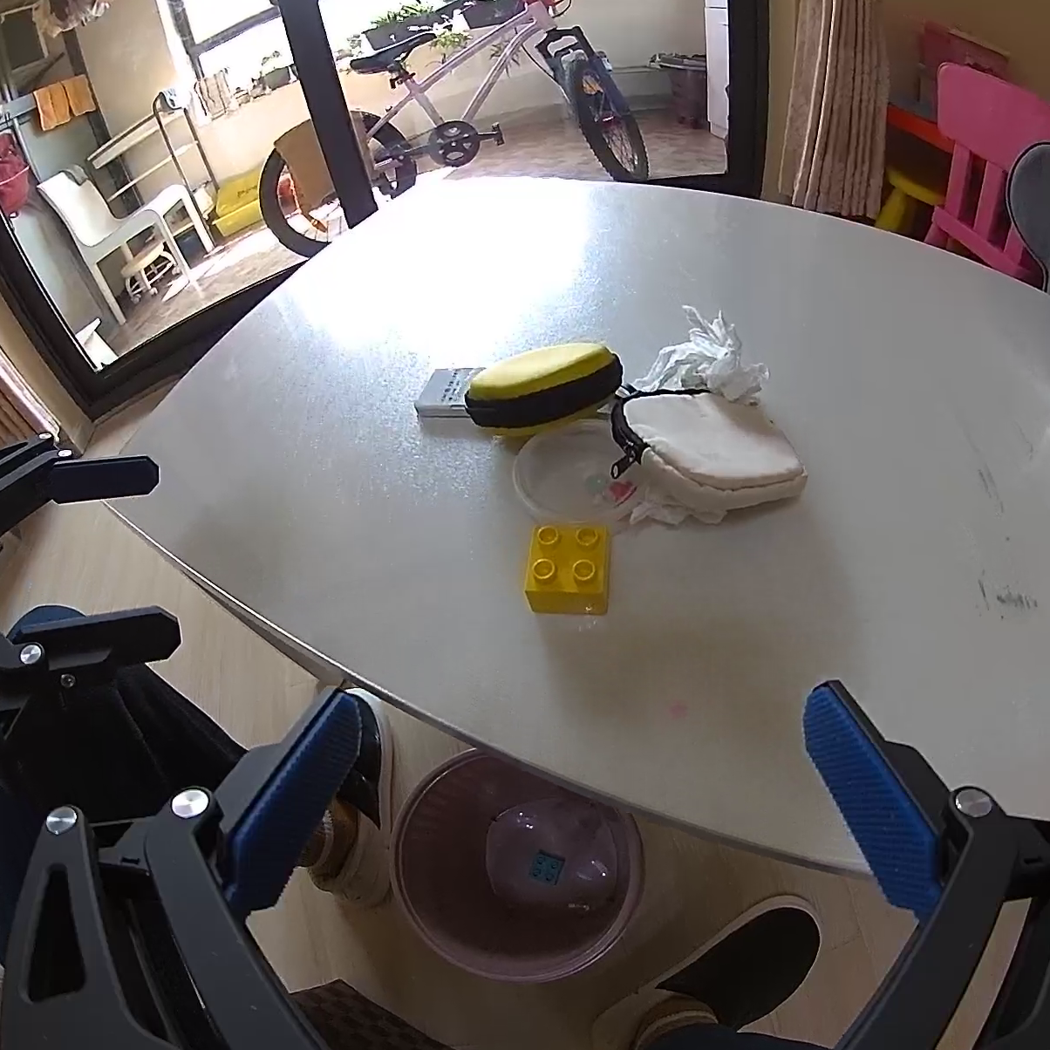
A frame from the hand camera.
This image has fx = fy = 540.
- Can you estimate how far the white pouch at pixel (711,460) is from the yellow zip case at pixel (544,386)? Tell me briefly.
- Just about 7.9 cm.
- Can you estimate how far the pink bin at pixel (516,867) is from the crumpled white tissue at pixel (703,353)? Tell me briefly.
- Just about 55.5 cm.
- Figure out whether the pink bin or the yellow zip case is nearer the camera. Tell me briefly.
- Closer: the yellow zip case
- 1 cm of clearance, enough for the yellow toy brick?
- No
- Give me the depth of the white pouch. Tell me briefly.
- About 21.3 cm.
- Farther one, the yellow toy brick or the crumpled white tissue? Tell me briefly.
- The crumpled white tissue is the farther one.
